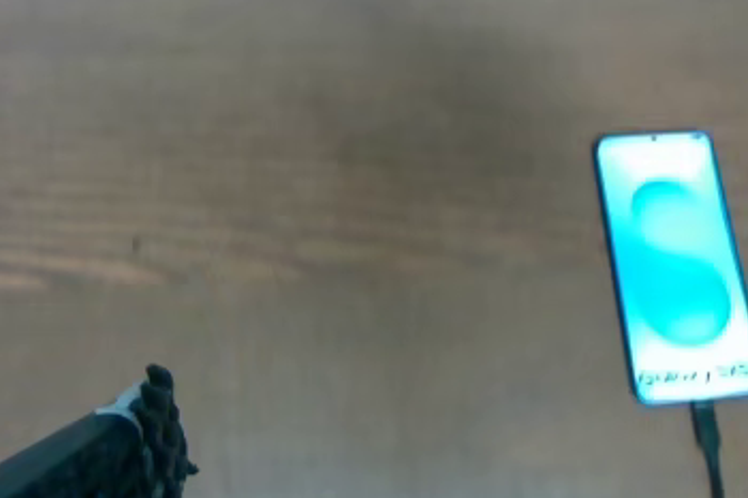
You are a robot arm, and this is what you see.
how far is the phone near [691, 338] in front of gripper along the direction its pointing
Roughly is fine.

24 centimeters ahead.

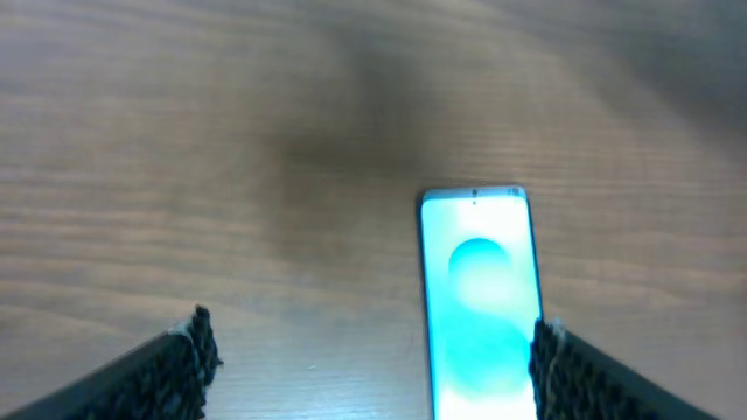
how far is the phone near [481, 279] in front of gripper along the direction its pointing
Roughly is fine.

11 centimeters ahead.

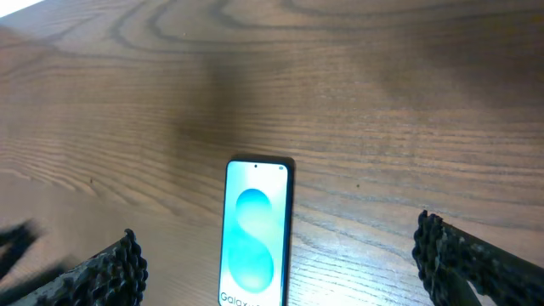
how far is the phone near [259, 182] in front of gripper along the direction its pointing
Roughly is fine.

16 centimeters ahead.

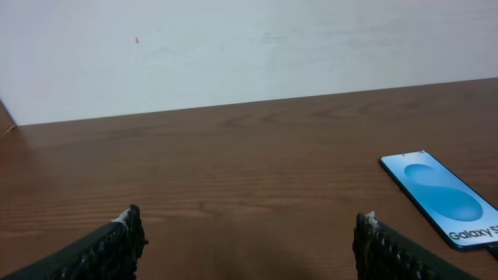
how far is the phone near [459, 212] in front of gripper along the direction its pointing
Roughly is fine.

15 centimeters ahead.

